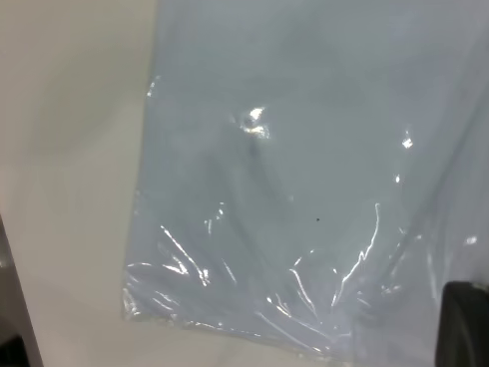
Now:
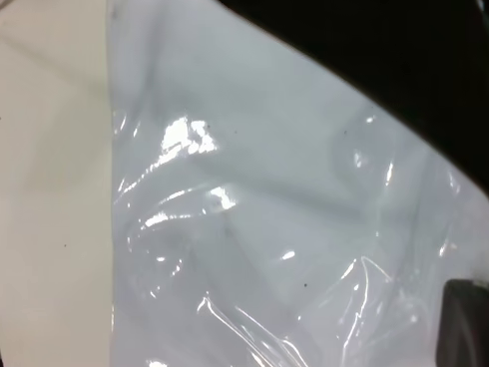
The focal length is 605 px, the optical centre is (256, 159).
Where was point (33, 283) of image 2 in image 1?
[55, 239]
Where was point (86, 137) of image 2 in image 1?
[100, 91]
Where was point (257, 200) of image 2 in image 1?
[278, 132]
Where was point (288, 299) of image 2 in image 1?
[314, 224]
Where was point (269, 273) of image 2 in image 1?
[294, 201]
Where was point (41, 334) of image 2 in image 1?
[66, 287]
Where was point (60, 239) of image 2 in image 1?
[80, 194]
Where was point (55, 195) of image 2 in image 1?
[72, 152]
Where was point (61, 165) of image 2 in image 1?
[76, 121]
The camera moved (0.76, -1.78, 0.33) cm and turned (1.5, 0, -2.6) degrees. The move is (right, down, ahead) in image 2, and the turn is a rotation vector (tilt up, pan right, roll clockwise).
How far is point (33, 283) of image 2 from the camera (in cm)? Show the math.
In image 1: (55, 239)
Lens distortion: small
Without the rotation = (55, 239) rotated by (-1.5, 0, 2.6) degrees = (50, 246)
Parallax in y = 246 − 283 = -37 px
Pixels from centre = 246 − 159 = 87 px
Depth = (focal length × move down − pixels from centre × move ahead) ÷ parallax = (605 × (-1.78) − 87 × 0.33) ÷ (-37) = (-1076.9 − 28.71) ÷ (-37) = -1105.61 ÷ (-37) = 29.9 cm
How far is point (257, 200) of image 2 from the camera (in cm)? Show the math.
In image 1: (278, 132)
Lens distortion: small
Without the rotation = (278, 132) rotated by (-1.5, 0, 2.6) degrees = (279, 149)
Parallax in y = 149 − 200 = -51 px
Pixels from centre = 149 − 159 = -10 px
Depth = (focal length × move down − pixels from centre × move ahead) ÷ parallax = (605 × (-1.78) − (-10) × 0.33) ÷ (-51) = (-1076.9 − (-3.3)) ÷ (-51) = -1073.6 ÷ (-51) = 21.1 cm
